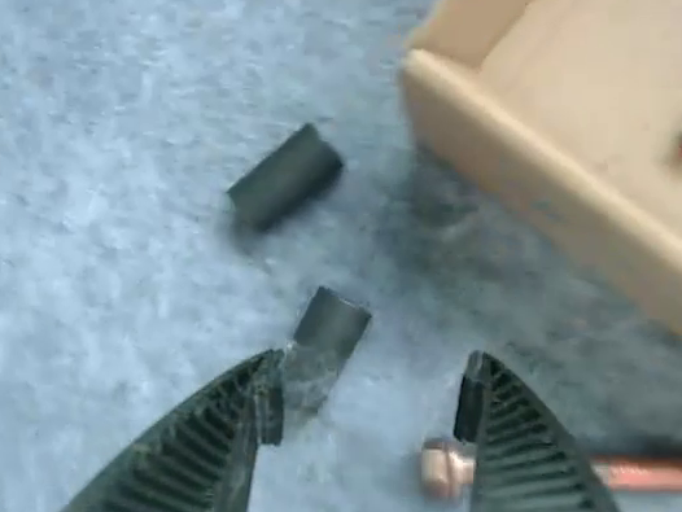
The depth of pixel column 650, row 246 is 4.7 inches.
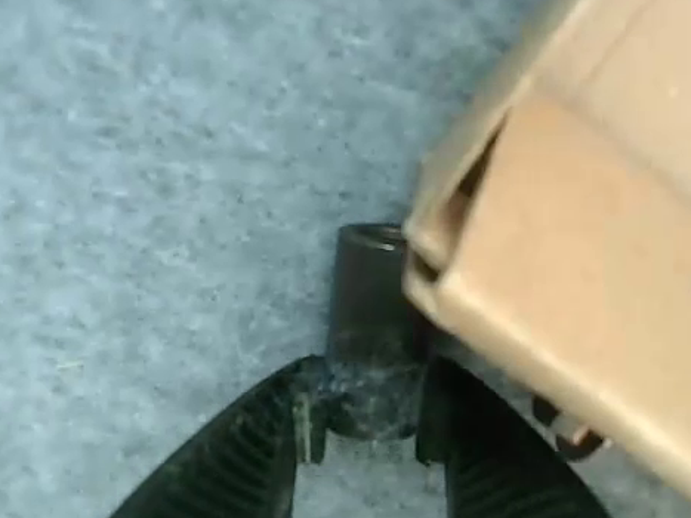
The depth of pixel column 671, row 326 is 3.0 inches.
